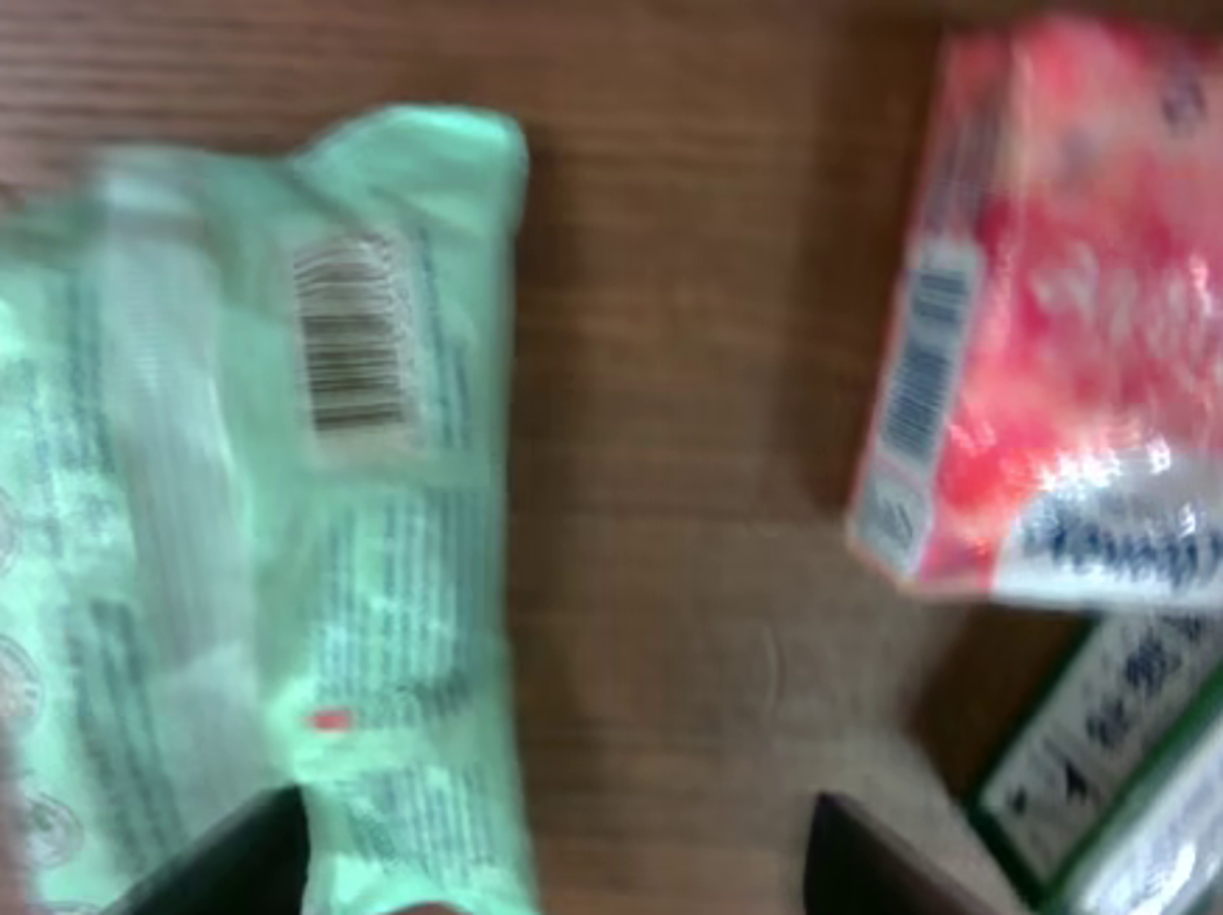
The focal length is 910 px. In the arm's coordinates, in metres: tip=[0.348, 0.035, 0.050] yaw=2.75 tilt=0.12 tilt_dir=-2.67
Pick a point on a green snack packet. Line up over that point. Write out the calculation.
Green snack packet: pixel (180, 365)
Going straight down, the gripper lands at: (526, 589)
Offset right in the picture ≈ -0.037 m
Offset up in the picture ≈ 0.046 m
Picture right, in the arm's axes = (cos(yaw), sin(yaw)) = (cos(2.75), sin(2.75)) = (-0.924, 0.382)
Picture up, in the arm's axes = (-sin(yaw), cos(yaw)) = (-0.382, -0.924)
Move = offset right · picture right + offset up · picture up = -0.037 · (-0.924, 0.382) + 0.046 · (-0.382, -0.924) = (0.017, -0.057) m
Goal = tip + move = (0.348, 0.035) + (0.017, -0.057) = (0.365, -0.022) m
Length of the move = √(0.017² + (-0.057)²) = 0.059 m
Lined up already (within 0.02 m)? 0.059 ≥ 0.02, so no
